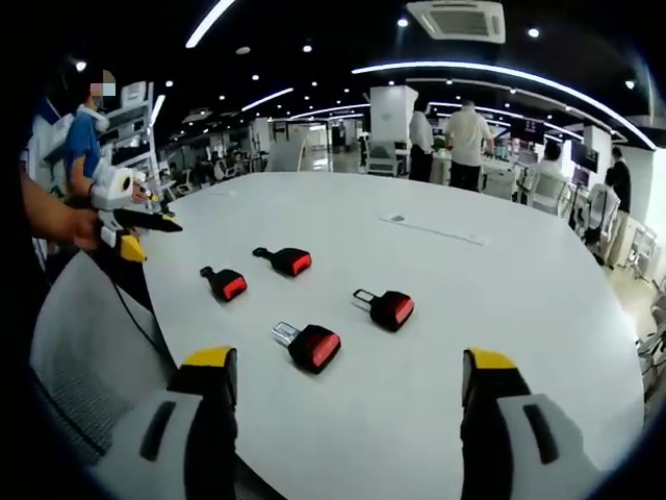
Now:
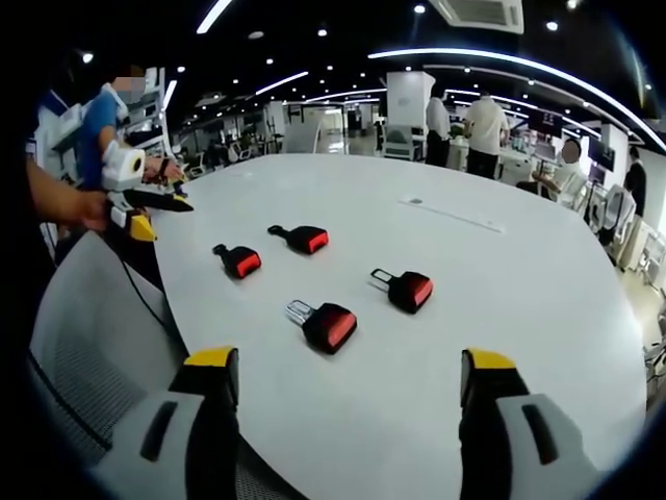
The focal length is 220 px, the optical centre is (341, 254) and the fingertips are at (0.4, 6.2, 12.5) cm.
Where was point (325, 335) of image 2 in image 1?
[310, 355]
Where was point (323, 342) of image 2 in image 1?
[308, 362]
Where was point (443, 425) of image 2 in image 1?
[430, 435]
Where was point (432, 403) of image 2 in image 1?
[418, 415]
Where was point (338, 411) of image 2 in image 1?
[326, 427]
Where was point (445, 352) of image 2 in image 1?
[429, 367]
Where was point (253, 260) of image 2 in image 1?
[239, 283]
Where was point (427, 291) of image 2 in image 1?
[408, 309]
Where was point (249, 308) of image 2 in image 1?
[236, 330]
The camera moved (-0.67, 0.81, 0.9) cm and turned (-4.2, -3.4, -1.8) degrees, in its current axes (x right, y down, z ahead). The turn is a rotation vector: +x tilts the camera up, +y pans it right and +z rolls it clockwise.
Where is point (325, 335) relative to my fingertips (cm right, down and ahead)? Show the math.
Match in image 1: (310, 355)
Lens distortion: small
Corrected for the turn = (310, 355) rotated by (4.2, 3.4, 1.8) degrees = (321, 335)
Parallax in x = 321 − 325 = -4 px, too small to triangulate
Estimated depth ≈ 21.6 cm
Right of the camera ≈ -1.7 cm
Down from the camera ≈ 8.3 cm
Offset = (right, down, depth) − fingertips = (-1.7, 8.3, 21.6) − (0.4, 6.2, 12.5) = (-2.1, 2.1, 9.1) cm
Between the fingers? no
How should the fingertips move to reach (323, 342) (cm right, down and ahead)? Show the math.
Match in image 1: (308, 362)
Lens distortion: small
Corrected for the turn = (308, 362) rotated by (4.2, 3.4, 1.8) degrees = (319, 341)
Parallax in x = 319 − 323 = -4 px, too small to triangulate
Estimated depth ≈ 21.7 cm
Right of the camera ≈ -1.9 cm
Down from the camera ≈ 9.1 cm
Offset = (right, down, depth) − fingertips = (-1.9, 9.1, 21.7) − (0.4, 6.2, 12.5) = (-2.3, 2.9, 9.2) cm
Between the fingers? no
